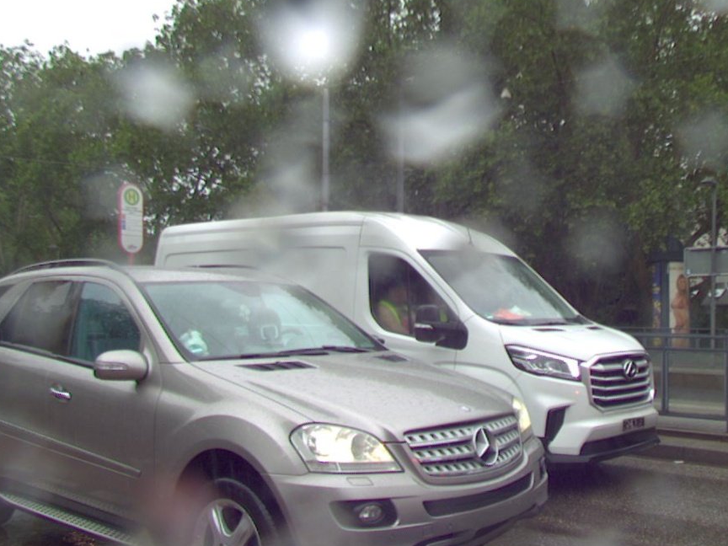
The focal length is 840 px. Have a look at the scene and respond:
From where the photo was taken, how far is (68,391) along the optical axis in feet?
15.3

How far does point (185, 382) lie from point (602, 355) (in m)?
3.67

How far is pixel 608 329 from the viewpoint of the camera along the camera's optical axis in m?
7.41

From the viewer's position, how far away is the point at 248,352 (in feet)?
16.3

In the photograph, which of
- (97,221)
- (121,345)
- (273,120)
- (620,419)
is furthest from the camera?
(97,221)

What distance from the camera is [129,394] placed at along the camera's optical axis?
14.5 feet

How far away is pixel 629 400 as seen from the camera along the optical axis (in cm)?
686

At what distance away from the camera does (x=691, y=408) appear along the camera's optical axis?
34.2 ft

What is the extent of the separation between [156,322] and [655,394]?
4.48 metres

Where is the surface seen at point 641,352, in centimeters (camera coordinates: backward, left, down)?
(-688, -232, 65)

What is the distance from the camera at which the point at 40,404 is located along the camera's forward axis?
483 centimetres

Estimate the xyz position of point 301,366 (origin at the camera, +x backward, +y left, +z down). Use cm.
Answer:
(-436, 32, 47)

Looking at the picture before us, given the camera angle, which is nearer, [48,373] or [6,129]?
[48,373]

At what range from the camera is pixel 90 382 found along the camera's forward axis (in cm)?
455

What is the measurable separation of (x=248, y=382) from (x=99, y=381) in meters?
0.82

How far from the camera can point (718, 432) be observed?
28.0 ft

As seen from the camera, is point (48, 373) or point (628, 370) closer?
point (48, 373)

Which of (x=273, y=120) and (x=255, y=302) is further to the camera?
(x=273, y=120)

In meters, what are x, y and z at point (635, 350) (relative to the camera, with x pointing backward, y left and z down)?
(-6.89, -2.27, 0.63)

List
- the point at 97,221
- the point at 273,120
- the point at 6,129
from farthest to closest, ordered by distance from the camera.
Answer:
the point at 6,129 → the point at 97,221 → the point at 273,120

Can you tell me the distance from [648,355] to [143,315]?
4.36m

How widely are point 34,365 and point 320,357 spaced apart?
1823mm

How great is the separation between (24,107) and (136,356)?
63624mm
